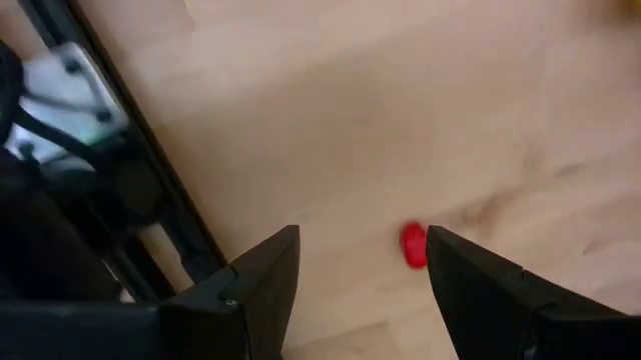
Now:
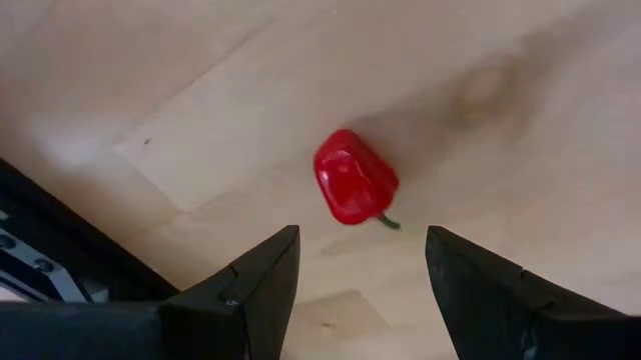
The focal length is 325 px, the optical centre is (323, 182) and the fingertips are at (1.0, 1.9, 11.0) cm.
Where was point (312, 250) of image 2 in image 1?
[370, 287]
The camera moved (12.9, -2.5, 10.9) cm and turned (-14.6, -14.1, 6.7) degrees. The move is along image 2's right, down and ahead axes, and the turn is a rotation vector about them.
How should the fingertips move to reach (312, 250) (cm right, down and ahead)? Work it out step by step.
Same point in image 1: (370, 287)
Lens distortion: small
Without the rotation = (370, 287) rotated by (14.6, 14.1, -6.7) degrees = (460, 194)
Parallax in x = 460 − 312 = 148 px
Pixels from centre = 460 − 323 = 137 px
Depth = (focal length × move right − pixels from centre × move ahead) ÷ parallax = (325 × 12.9 − 137 × 10.9) ÷ 148 = (4192.5 − 1493.3) ÷ 148 = 2699.2 ÷ 148 = 18.2 cm
Right of the camera = (x − centre x) × depth ÷ focal length = (312 − 323) × 18.2 ÷ 325 = -0.6 cm
Down from the camera = (y − centre y) × depth ÷ focal length = (250 − 182) × 18.2 ÷ 325 = 3.8 cm
Offset = (right, down, depth) − fingertips = (-0.6, 3.8, 18.2) − (1.0, 1.9, 11.0) = (-1.6, 1.9, 7.2) cm
Between the fingers? no
